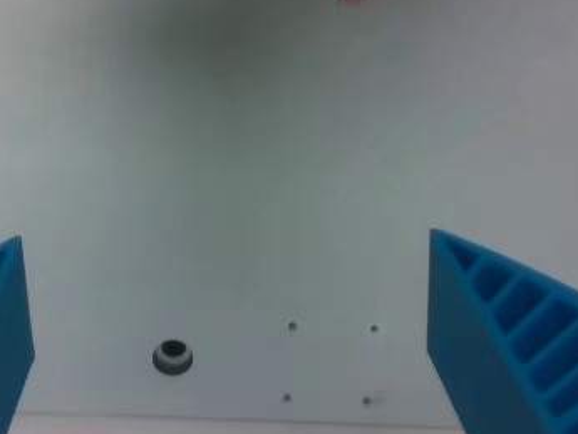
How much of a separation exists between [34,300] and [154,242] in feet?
0.195

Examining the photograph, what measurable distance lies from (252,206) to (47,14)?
4.50 inches

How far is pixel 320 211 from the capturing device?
427 mm

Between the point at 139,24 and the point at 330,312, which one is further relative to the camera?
the point at 330,312

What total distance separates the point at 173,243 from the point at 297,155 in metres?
0.065

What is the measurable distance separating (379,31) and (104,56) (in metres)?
0.109

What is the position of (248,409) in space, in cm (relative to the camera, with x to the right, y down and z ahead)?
(-1.8, 8.7, 46.0)

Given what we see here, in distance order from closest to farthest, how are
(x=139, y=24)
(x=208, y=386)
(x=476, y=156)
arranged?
(x=139, y=24) → (x=476, y=156) → (x=208, y=386)

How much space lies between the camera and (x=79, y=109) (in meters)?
0.403

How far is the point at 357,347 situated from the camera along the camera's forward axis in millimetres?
452

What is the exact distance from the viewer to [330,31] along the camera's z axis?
0.398 m

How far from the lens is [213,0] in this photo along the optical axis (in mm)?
390

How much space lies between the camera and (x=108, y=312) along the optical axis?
437mm

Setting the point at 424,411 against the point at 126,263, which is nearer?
the point at 126,263

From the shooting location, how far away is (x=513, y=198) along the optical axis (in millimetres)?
430

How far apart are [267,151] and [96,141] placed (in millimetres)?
70

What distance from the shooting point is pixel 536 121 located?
41.8cm

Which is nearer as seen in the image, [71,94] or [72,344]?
[71,94]

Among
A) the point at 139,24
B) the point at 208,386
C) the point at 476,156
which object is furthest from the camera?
the point at 208,386

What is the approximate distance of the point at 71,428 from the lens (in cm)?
45.8

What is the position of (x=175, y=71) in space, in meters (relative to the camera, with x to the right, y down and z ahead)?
(-0.045, -0.058, 0.399)

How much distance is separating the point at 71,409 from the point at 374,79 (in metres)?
0.200

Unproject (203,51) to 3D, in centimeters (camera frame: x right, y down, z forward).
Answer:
(-3.4, -6.6, 39.7)
